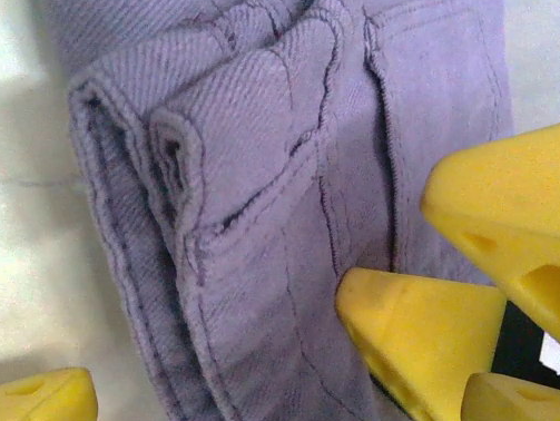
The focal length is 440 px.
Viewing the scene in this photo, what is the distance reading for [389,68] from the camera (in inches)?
5.94

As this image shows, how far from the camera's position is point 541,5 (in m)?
0.312

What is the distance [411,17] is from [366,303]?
4.17 inches

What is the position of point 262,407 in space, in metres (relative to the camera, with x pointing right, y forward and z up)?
(-0.004, 0.100, -0.046)

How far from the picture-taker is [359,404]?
13.3 centimetres

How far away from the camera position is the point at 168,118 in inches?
2.96

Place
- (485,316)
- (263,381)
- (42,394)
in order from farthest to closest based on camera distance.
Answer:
(485,316) → (263,381) → (42,394)

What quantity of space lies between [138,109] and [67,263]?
0.045m

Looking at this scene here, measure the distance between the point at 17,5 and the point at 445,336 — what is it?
13.3cm

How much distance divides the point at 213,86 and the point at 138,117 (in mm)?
15

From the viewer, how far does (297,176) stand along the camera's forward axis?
11.1 cm

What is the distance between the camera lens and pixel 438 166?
0.088 m

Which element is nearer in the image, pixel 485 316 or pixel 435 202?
pixel 435 202

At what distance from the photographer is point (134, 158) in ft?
0.259

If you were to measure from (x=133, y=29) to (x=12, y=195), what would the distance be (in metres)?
0.043

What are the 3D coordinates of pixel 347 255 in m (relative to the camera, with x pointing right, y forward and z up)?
(0.022, 0.144, -0.015)

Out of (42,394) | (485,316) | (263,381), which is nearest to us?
(42,394)

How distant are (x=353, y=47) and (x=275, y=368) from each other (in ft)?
0.306

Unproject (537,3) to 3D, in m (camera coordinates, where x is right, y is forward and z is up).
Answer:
(0.181, 0.314, 0.145)

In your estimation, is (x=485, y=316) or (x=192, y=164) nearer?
(x=192, y=164)

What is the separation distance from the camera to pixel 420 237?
0.600ft

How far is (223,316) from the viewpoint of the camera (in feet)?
0.297
